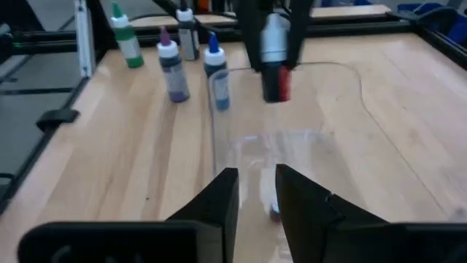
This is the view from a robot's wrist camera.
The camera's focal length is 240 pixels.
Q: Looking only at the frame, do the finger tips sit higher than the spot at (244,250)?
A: Yes
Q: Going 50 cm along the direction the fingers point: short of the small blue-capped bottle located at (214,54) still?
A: No
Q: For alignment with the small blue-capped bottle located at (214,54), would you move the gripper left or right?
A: Left
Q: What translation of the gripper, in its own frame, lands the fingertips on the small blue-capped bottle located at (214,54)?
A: Left 3.8 cm, up 4.2 cm, forward 24.4 cm
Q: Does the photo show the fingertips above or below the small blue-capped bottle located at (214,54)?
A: Below
